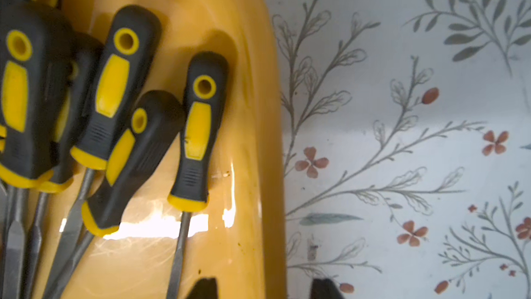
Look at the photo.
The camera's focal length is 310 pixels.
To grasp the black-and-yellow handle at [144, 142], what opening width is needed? 1.7 cm wide.
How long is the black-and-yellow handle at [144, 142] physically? I'd guess 6.4 cm.
